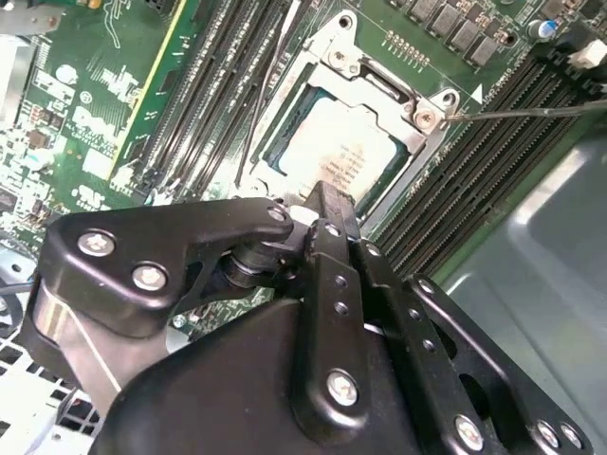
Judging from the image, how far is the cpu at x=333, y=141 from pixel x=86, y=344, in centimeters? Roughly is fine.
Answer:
About 13 cm apart.
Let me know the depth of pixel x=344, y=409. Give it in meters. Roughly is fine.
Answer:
It's 0.06 m away.
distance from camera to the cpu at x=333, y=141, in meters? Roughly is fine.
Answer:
The depth is 0.17 m.
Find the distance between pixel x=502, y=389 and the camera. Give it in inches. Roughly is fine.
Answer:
That's 4 in.
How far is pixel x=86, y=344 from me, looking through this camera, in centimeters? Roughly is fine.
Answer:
Depth: 7 cm.
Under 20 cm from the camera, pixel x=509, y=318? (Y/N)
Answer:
Y
